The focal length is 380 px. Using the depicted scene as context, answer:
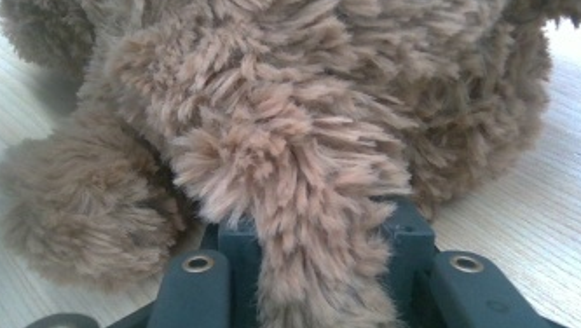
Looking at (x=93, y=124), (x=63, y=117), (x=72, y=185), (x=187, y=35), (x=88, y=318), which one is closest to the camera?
(x=88, y=318)

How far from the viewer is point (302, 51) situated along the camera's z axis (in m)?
0.08

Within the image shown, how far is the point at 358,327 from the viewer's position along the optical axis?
0.07 m

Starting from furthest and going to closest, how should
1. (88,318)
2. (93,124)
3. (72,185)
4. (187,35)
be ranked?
(93,124) > (72,185) > (187,35) > (88,318)

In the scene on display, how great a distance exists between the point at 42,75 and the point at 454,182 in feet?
0.82

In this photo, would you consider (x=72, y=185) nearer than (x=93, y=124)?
Yes

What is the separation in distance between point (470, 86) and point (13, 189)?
0.12m

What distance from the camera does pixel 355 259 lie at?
0.07 m

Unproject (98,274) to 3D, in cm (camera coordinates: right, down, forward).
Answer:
(-5.5, 3.2, 10.4)

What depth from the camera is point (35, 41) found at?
0.20m

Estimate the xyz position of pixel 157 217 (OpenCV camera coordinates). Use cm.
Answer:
(-4.1, 1.7, 11.5)

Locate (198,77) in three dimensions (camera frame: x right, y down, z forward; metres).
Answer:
(-0.019, -0.018, 0.078)

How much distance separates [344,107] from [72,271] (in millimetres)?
86

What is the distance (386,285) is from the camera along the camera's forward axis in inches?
3.00

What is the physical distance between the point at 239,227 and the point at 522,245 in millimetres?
102

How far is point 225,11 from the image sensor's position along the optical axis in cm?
7.7

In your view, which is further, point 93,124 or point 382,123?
point 93,124

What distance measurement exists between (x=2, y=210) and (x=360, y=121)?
0.580 ft

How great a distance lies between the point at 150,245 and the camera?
0.376ft

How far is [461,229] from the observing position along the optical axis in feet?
0.43

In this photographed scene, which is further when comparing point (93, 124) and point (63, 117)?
point (63, 117)

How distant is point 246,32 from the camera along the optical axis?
0.253 ft
